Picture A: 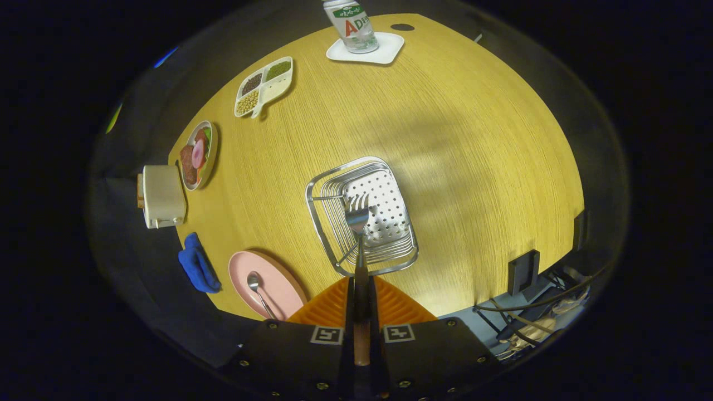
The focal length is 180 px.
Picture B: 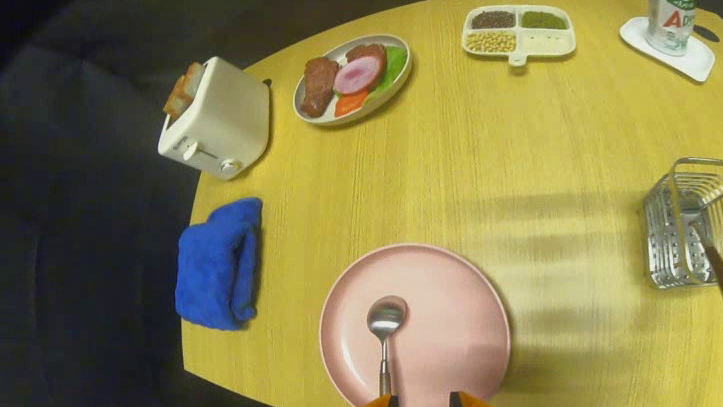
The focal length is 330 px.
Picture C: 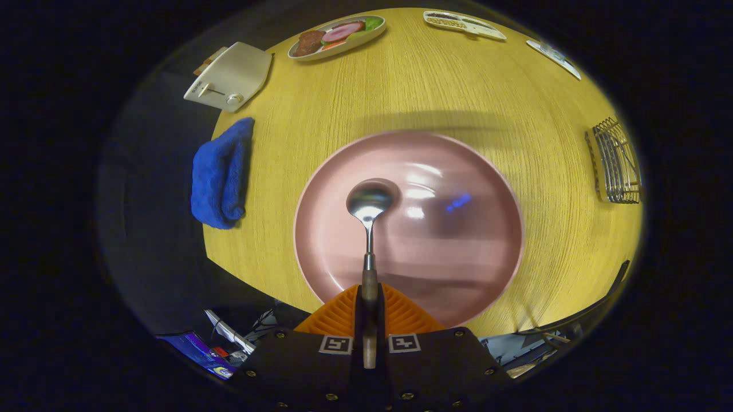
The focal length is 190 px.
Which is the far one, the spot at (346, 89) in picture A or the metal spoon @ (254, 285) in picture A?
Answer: The metal spoon @ (254, 285) in picture A, I'd say.
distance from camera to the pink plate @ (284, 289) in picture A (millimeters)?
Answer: About 290 mm.
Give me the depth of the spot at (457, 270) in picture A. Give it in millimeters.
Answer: Close to 224 mm.
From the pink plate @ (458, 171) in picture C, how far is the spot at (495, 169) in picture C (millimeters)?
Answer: ~31 mm
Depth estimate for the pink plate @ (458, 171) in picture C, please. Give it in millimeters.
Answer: It's 134 mm away.
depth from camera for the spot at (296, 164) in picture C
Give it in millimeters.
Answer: I'd estimate 204 mm.
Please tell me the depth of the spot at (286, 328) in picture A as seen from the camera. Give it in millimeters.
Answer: Looks like 60 mm.
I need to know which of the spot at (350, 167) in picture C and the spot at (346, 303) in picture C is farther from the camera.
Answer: The spot at (350, 167) in picture C lies farther out.
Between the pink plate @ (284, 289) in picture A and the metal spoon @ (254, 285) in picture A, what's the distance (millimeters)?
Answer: Around 70 mm.
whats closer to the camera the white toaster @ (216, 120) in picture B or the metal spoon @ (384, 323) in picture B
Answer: The metal spoon is the nearer one.
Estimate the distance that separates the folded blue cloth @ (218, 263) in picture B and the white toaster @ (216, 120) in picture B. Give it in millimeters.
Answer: Approximately 229 mm.
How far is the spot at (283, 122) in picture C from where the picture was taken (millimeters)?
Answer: Its depth is about 213 mm.
